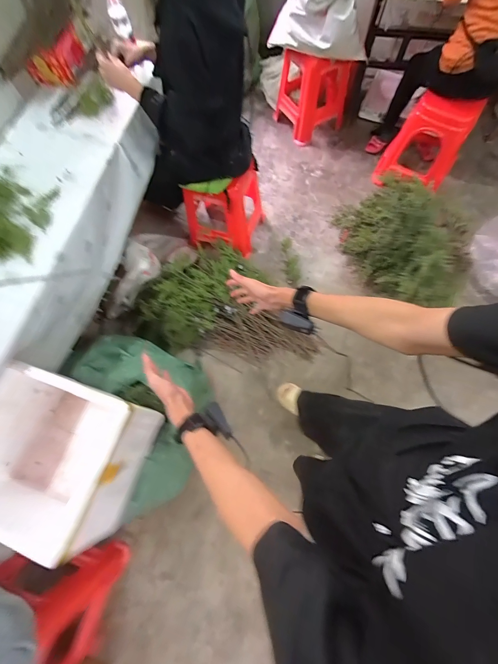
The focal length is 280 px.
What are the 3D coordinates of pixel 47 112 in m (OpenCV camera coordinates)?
(-0.775, -0.844, 1.063)

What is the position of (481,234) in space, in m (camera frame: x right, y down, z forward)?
(1.240, -0.520, 1.477)

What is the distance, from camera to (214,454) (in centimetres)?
42.3

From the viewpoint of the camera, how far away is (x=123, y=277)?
125.6 centimetres

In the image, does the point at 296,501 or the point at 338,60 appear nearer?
the point at 296,501

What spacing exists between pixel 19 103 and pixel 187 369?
1.252 meters

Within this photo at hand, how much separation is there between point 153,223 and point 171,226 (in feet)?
0.364

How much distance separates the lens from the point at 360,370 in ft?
4.689

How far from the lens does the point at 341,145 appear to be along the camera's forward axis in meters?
1.827

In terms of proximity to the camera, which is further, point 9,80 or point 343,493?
point 9,80

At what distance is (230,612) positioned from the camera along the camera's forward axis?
1138mm

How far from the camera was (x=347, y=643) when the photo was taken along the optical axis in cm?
19.4

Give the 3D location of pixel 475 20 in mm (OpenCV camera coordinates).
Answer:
(907, -1247, 1106)

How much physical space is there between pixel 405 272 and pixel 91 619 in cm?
193.4

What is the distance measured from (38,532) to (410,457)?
909mm

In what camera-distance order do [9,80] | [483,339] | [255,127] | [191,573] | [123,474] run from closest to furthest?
[483,339] → [123,474] → [9,80] → [191,573] → [255,127]

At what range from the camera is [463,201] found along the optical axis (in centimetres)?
170.9

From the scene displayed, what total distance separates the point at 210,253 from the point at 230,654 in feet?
5.600

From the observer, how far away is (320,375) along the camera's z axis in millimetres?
1444

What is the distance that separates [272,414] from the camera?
54.67 inches

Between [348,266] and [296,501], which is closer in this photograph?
[296,501]

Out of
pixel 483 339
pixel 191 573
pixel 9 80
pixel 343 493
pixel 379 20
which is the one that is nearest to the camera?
pixel 483 339

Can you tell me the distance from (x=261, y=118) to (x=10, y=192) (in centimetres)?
155.5
